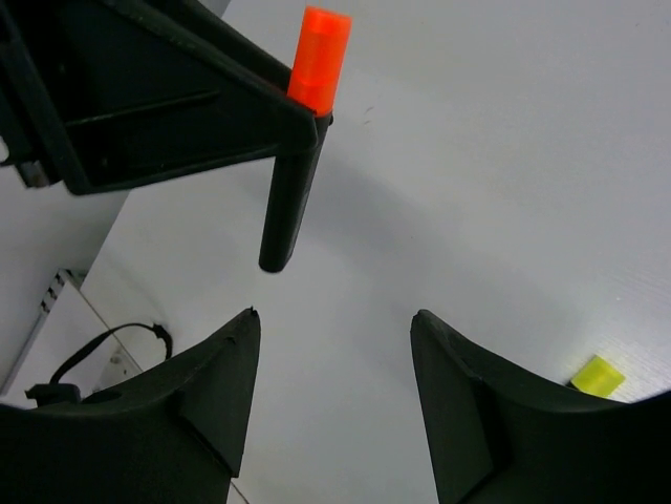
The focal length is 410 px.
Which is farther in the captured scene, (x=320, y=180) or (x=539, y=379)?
(x=320, y=180)

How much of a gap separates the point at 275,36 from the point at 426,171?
1.105 feet

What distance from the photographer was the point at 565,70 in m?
0.412

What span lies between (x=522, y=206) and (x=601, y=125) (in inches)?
4.04

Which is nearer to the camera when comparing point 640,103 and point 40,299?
point 640,103

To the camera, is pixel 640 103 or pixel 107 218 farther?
pixel 107 218

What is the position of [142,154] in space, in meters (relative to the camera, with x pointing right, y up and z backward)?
(-0.073, 0.037, -0.148)

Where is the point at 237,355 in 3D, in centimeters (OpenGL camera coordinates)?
(-2.9, -2.7, -11.4)

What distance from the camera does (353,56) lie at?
53.6cm

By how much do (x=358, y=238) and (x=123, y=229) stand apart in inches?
17.35

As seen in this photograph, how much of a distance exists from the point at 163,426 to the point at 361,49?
21.83 inches

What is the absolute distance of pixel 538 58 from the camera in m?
0.427

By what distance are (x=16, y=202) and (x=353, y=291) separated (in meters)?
0.589

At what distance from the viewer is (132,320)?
64.2 cm

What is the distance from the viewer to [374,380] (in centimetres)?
44.5

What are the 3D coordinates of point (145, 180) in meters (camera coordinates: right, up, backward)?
(-0.070, 0.027, -0.146)

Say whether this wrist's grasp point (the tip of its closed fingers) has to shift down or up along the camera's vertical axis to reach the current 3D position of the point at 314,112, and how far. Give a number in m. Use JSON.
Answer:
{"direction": "up", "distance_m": 0.072}

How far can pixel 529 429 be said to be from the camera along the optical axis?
0.058 meters

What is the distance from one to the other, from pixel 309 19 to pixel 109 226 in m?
0.800

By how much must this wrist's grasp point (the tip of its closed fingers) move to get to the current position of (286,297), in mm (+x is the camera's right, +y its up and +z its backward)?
(-68, -29, -367)

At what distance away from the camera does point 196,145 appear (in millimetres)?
147

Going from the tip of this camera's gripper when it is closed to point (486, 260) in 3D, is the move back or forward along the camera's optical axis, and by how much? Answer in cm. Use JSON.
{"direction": "forward", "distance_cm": 26.5}

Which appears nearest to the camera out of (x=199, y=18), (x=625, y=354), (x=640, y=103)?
(x=199, y=18)

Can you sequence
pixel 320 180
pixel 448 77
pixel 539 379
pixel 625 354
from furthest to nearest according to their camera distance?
pixel 320 180 > pixel 448 77 > pixel 625 354 > pixel 539 379

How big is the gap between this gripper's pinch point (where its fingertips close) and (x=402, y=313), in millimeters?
306

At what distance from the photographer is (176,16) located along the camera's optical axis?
0.151 metres

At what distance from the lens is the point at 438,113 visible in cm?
46.6
